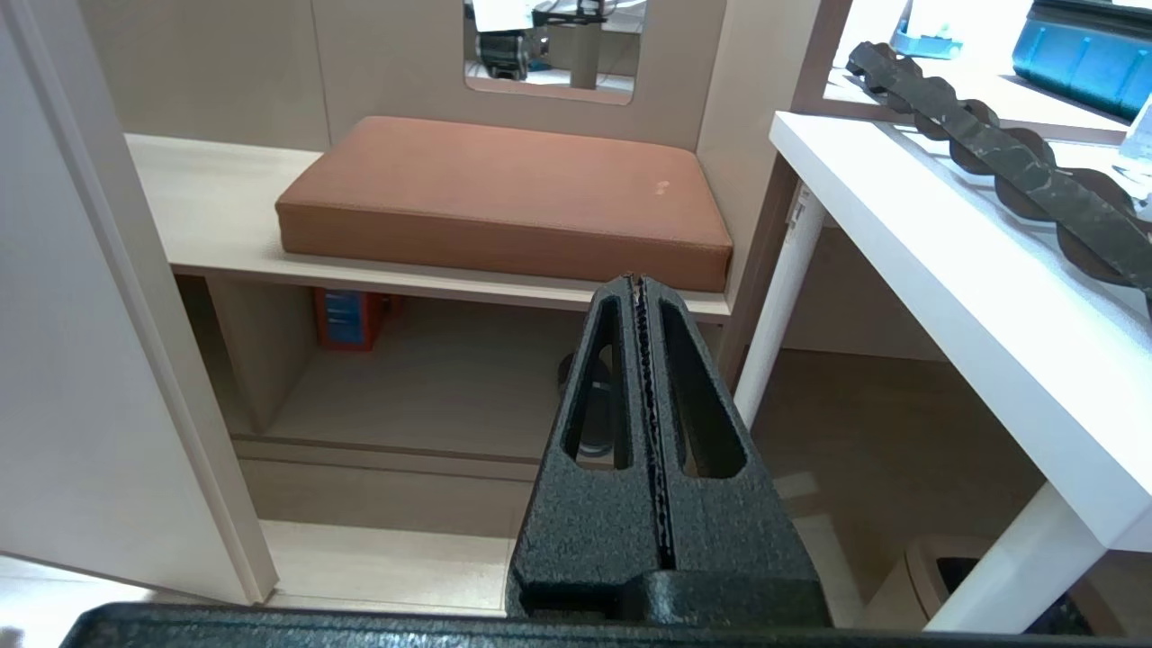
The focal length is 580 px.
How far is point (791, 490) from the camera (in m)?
1.127
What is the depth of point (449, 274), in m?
0.871
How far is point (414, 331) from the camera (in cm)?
128.3
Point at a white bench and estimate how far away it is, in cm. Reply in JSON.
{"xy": [946, 269], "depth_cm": 37.8}
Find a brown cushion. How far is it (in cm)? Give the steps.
Location: (505, 193)
Edge pixels: (295, 180), (723, 220)
Size in the image = √((723 - 295)² + (220 - 180)²) = 430 px
Physical size ≈ 66.3 cm
Distance from the camera = focal length × physical size / size in the image = 580 × 66.3 / 430 = 89.4 cm
